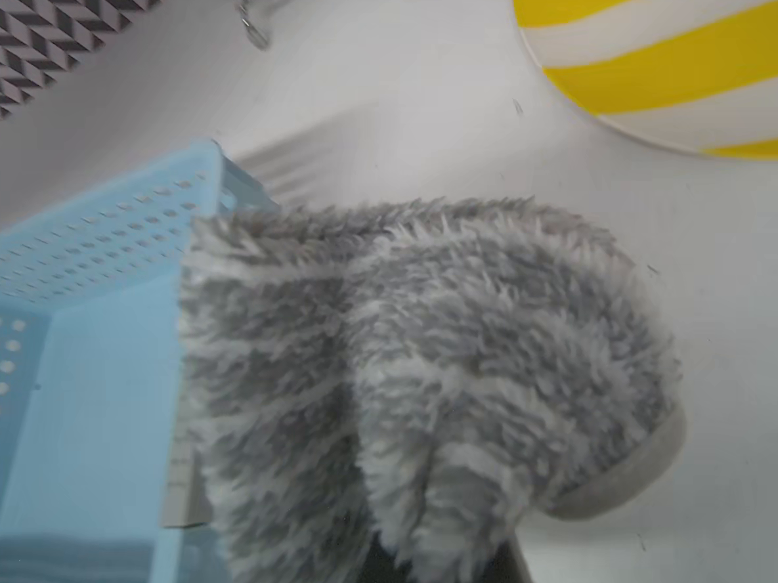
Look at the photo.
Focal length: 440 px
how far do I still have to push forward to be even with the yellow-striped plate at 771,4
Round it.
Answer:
Roughly 15 cm.
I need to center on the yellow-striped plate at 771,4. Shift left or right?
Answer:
Right.
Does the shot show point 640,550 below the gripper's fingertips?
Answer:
Yes.
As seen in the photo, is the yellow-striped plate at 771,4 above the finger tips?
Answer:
Yes.
